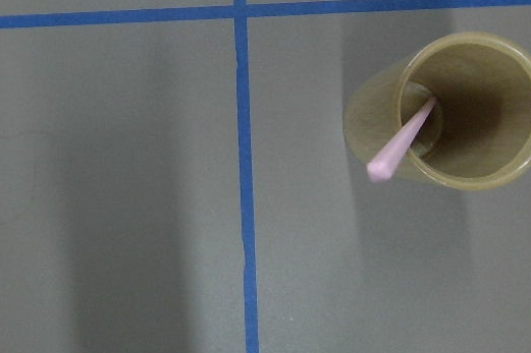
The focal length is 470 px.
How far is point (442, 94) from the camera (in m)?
0.343
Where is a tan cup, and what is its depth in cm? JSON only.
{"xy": [485, 132], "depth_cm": 28.9}
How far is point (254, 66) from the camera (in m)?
0.368
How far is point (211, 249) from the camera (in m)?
0.367
